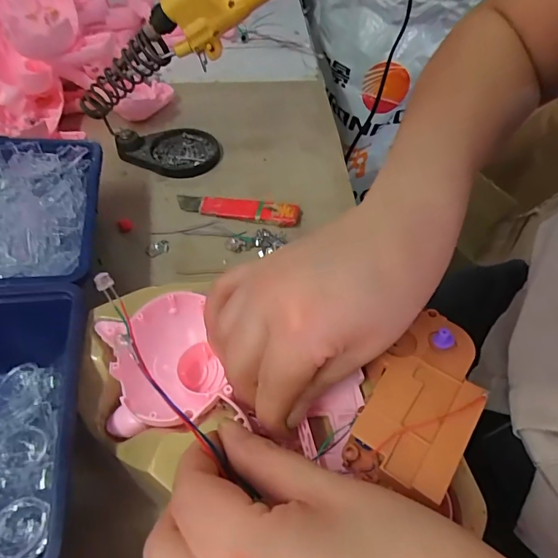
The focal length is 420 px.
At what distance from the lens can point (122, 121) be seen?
43.0 centimetres

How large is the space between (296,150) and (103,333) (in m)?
0.274

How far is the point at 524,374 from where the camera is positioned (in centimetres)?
22.7

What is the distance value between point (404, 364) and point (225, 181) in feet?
0.813

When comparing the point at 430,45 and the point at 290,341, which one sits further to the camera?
the point at 430,45

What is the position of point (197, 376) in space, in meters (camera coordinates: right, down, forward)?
(-0.047, 0.056, 0.240)

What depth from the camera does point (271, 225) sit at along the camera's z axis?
1.132 ft

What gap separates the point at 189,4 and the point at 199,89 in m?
0.176

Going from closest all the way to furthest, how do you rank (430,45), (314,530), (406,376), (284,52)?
(314,530) → (406,376) → (284,52) → (430,45)

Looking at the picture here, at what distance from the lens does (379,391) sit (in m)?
0.192

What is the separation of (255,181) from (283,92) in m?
0.164

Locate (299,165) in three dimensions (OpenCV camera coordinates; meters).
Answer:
(0.020, -0.110, 0.402)

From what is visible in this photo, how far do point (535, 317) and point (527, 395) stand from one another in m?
0.046

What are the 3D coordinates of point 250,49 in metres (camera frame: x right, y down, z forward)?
(-0.038, -0.306, 0.554)

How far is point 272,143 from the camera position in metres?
0.425

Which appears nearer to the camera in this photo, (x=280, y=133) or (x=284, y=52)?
(x=280, y=133)

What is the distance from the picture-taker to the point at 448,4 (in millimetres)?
616

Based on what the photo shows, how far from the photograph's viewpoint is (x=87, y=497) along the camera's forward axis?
0.221 meters

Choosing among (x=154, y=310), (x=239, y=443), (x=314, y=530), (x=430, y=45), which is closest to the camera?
(x=314, y=530)

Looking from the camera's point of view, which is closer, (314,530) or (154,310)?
(314,530)

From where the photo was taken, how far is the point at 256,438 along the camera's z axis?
164mm

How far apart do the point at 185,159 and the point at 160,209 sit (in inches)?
2.49

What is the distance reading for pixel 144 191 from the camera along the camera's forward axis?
374mm
